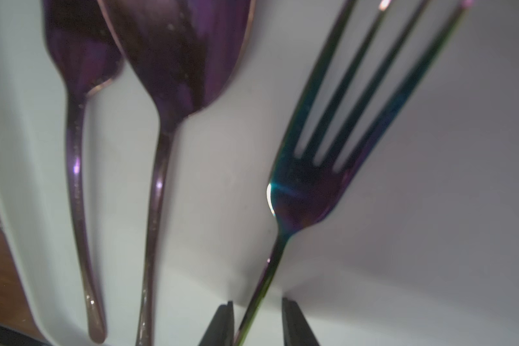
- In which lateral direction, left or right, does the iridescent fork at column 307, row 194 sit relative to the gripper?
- Right.
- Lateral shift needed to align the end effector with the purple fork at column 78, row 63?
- Left: 5.0 cm.
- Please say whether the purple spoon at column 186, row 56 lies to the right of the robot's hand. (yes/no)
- No.
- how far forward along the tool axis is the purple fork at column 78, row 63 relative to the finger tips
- 1.0 cm.
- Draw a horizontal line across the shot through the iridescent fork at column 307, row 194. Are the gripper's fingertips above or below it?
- Below.
